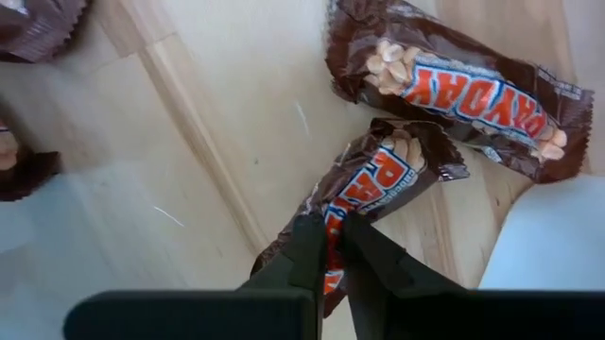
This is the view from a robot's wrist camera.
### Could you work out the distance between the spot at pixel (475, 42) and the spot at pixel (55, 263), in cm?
18.1

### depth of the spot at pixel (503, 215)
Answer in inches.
5.1

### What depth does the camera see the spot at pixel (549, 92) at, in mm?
104

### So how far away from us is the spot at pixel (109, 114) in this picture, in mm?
112

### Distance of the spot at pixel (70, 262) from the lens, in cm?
12.6

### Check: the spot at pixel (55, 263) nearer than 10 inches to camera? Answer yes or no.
Yes

